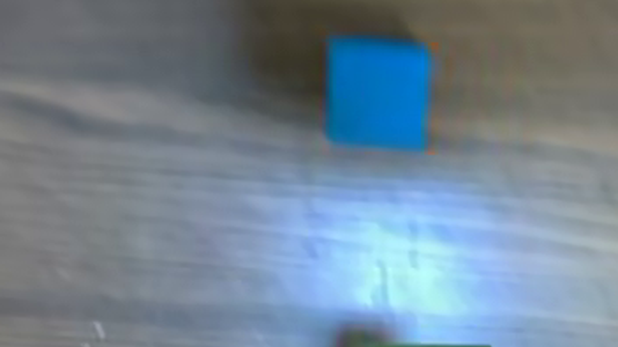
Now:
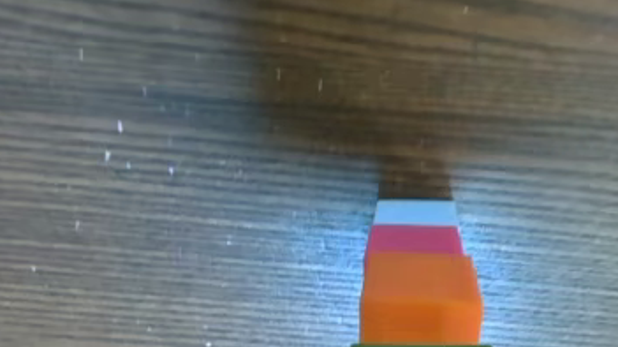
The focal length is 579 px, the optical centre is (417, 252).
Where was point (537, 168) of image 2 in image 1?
out of view
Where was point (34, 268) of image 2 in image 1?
out of view
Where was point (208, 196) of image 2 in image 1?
out of view
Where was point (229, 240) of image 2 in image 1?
out of view
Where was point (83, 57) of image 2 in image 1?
[65, 272]
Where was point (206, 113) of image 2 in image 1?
[175, 315]
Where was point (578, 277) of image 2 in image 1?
out of view
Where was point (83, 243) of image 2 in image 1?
out of view
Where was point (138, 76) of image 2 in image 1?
[113, 286]
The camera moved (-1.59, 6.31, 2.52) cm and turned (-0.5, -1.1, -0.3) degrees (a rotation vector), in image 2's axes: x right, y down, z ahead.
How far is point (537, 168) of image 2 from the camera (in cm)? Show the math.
In image 1: out of view, so can't triangulate
Depth by eye ≈ 18.7 cm
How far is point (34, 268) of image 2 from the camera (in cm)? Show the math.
In image 1: out of view, so can't triangulate
Depth by eye ≈ 19.6 cm
